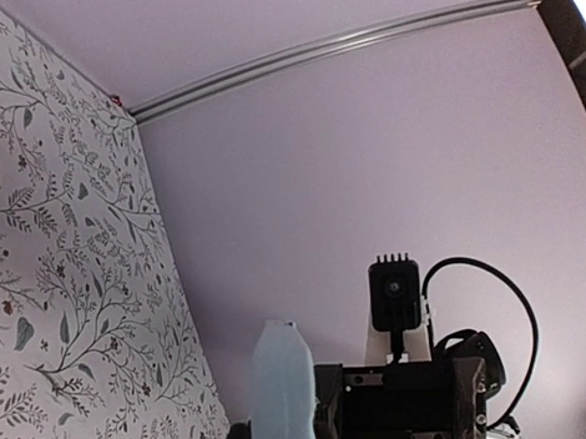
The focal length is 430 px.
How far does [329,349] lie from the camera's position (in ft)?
2.477

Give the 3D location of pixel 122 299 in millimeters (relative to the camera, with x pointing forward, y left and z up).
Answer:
(484, 207, -98)

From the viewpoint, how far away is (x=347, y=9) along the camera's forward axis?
702 mm

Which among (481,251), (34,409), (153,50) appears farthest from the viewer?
(481,251)

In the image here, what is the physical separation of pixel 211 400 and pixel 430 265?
1.516 ft

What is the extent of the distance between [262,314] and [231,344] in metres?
0.081

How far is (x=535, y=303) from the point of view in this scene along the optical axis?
752 mm

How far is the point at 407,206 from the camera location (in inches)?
30.69

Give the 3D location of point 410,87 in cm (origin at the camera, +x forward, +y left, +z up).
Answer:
(80.3, -23.7, 26.3)

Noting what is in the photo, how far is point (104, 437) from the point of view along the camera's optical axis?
0.333 metres

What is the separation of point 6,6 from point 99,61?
0.211 meters

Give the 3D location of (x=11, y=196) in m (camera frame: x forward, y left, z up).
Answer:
(0.322, 0.250, 0.021)

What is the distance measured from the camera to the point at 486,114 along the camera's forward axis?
79.3cm

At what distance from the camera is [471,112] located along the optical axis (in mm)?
794

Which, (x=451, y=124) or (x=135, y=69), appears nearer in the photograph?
(x=135, y=69)

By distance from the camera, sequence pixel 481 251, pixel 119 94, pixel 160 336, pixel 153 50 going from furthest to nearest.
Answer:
pixel 481 251
pixel 119 94
pixel 153 50
pixel 160 336

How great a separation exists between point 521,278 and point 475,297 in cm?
10.8

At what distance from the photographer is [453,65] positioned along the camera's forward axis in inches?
31.72

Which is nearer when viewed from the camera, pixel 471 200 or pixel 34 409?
pixel 34 409

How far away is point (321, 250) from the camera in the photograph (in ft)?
2.541

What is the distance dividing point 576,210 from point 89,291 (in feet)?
2.944

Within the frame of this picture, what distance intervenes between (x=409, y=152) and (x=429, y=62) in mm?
204

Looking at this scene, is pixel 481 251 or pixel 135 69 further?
pixel 481 251
